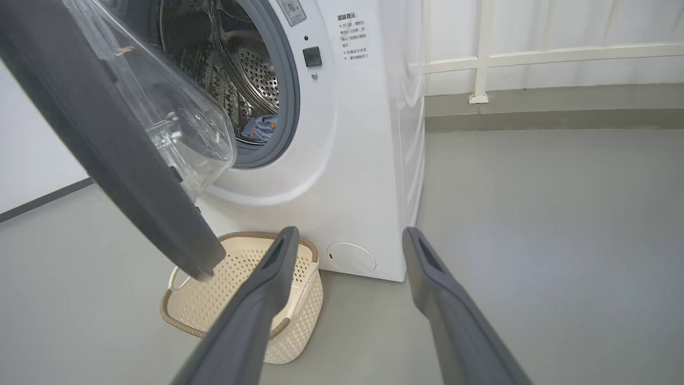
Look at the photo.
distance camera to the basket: 59.8 centimetres.
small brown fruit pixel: Not in frame.
